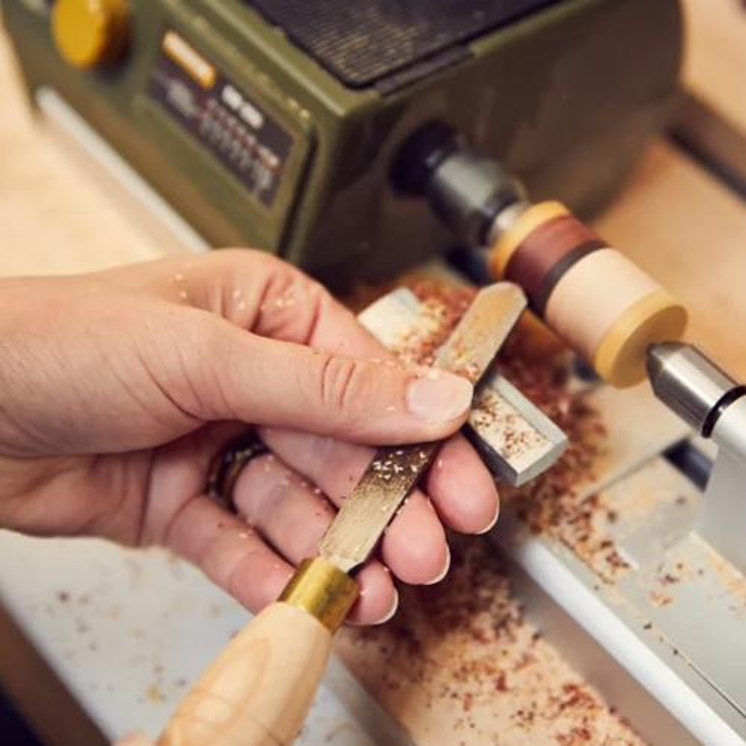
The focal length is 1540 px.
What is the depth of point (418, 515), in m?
0.36
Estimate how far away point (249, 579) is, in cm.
38.0
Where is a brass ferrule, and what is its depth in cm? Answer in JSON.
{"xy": [321, 593], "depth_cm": 33.2}
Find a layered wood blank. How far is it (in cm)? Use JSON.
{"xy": [587, 291], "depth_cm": 37.8}
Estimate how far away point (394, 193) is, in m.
0.42
